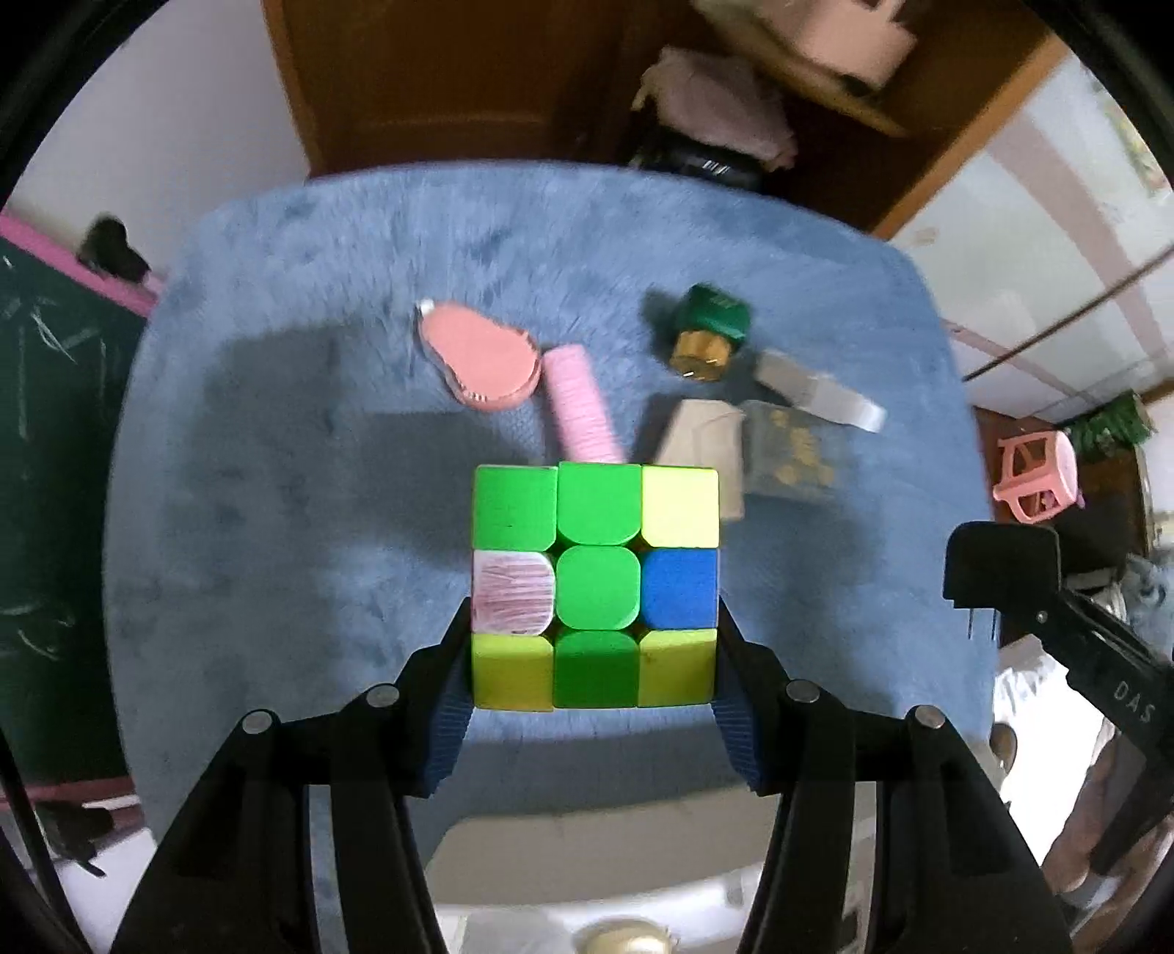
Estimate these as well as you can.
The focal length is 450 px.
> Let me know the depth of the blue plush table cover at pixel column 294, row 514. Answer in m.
Roughly 0.191 m.
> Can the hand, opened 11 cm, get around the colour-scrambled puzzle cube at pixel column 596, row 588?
yes
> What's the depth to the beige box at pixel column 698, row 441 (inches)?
Roughly 8.2 in from the viewpoint.
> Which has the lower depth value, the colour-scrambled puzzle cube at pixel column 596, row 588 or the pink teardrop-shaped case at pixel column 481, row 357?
The colour-scrambled puzzle cube is closer.
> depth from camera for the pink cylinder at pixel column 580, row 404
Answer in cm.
Depth: 20.4 cm.
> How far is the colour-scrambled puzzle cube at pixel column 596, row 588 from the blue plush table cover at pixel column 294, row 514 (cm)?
Close to 18.1 cm.
